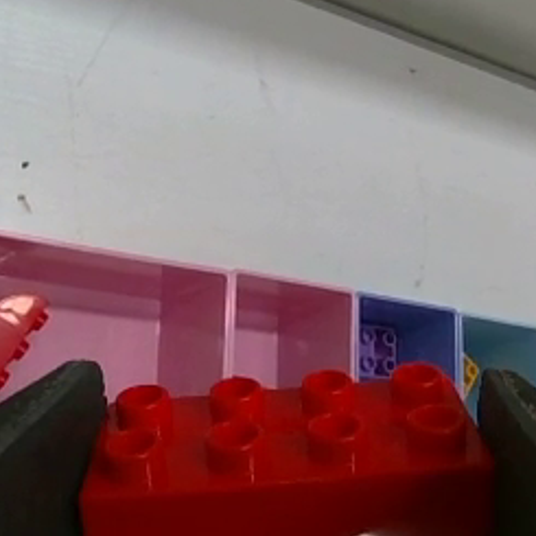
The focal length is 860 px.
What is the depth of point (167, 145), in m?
0.484
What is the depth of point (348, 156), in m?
0.564
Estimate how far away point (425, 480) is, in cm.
13.0
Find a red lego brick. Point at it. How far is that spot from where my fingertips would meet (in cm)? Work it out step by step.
Where the fingertips would meet: at (289, 387), depth ≈ 14.9 cm
Red lego brick: at (246, 484), depth ≈ 12.9 cm
Forward = object depth - fingertip depth = 12.9 - 14.9 = -2.0 cm
Right of the fingertips ≈ -0.6 cm
Down from the fingertips ≈ 1.2 cm
Total distance = √(forward² + right² + down²) = √((-2.0)² + (-0.6)² + 1.2²) = 2.4 cm
